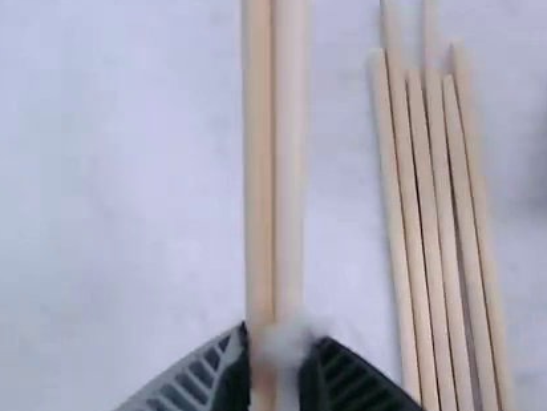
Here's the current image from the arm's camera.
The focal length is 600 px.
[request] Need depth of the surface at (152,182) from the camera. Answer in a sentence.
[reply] From where the picture was taken, the surface at (152,182) is about 227 mm away.
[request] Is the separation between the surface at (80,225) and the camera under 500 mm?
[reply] yes
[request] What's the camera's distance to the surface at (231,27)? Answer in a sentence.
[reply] The surface at (231,27) appears at a camera distance of 224 mm.
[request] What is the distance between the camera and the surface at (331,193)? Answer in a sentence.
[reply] The distance between the lens and the surface at (331,193) is 218 mm.
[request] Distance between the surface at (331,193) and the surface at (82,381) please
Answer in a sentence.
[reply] From the surface at (331,193) to the surface at (82,381) it is 118 mm.
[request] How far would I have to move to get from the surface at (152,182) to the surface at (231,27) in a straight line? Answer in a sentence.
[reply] The direct distance between the surface at (152,182) and the surface at (231,27) works out to 64 mm.
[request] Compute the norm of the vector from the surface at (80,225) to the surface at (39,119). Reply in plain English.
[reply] Straight-line distance, the surface at (80,225) to the surface at (39,119): 43 mm.
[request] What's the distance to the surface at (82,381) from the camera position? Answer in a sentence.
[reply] Judging by eye, the surface at (82,381) is 229 mm from the camera.
